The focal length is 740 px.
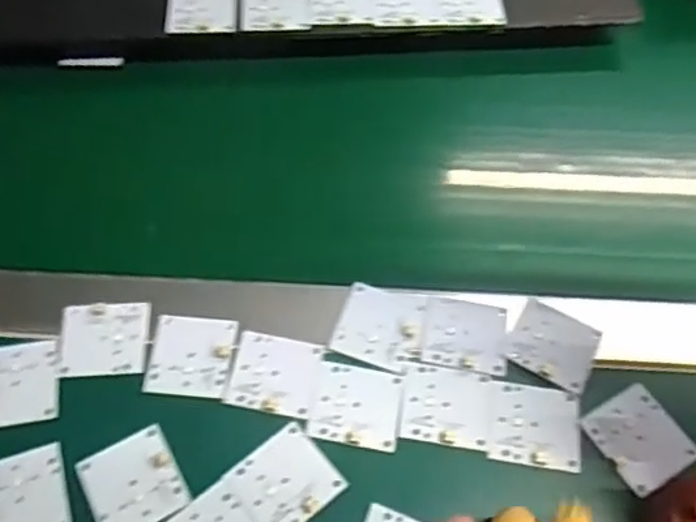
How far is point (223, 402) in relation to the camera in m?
0.401

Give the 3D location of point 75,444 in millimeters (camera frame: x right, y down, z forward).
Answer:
(-143, 96, 386)

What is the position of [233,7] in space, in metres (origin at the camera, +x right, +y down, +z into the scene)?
(-0.082, -0.181, 0.522)

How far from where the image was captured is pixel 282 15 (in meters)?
0.523

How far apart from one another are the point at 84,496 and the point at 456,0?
40.8 centimetres

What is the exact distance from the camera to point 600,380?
42.0cm

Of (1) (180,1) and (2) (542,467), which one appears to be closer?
(2) (542,467)

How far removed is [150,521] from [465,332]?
196 mm

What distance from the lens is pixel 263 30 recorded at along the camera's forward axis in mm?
516

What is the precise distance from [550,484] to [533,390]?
0.164 ft

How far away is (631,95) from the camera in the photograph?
0.565 m

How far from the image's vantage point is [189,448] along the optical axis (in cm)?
38.8

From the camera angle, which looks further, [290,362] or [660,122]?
[660,122]

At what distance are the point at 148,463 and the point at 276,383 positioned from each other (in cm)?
7.9

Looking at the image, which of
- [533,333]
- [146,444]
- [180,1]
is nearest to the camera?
[146,444]

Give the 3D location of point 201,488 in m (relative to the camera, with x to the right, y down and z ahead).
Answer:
(-0.074, 0.116, 0.377)

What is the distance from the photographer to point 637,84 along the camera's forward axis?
1.858 feet

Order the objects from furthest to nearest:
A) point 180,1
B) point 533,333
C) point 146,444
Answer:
point 180,1, point 533,333, point 146,444

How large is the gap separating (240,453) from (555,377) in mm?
176

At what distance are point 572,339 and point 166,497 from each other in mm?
238

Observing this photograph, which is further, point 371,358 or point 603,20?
point 603,20

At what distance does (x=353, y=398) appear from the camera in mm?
405

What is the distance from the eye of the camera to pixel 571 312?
17.28 inches
